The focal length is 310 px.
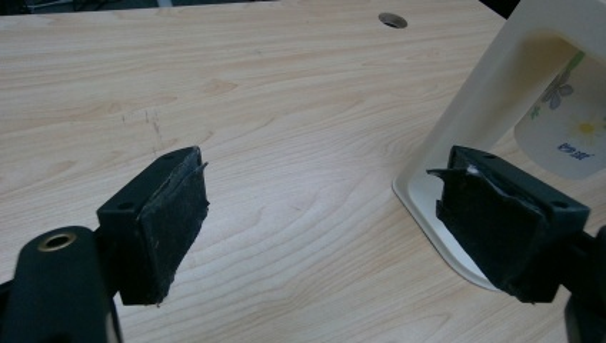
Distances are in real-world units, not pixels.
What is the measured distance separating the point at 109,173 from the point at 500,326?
0.333 metres

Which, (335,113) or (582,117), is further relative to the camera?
(335,113)

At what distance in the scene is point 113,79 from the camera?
32.3 centimetres

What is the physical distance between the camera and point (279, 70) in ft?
1.238

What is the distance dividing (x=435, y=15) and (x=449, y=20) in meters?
0.027

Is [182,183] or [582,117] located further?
[582,117]

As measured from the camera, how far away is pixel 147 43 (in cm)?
36.8

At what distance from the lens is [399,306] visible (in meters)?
0.229

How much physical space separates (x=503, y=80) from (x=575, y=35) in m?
0.045

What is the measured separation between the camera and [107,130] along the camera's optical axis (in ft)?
0.929

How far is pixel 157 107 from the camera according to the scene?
0.310 m

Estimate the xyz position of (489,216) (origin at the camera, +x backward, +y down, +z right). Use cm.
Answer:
(-8.2, 1.2, 5.0)

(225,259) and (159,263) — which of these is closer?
(159,263)

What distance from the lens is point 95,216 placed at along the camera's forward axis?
0.234 meters

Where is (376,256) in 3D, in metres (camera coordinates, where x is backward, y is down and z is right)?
(-0.250, 0.068, 0.059)

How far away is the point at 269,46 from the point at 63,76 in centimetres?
23.0

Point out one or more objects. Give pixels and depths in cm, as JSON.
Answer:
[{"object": "flower-printed cup", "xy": [572, 129], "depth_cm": 17.5}, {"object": "stand", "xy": [473, 107], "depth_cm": 20.9}]

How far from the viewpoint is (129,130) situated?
286mm
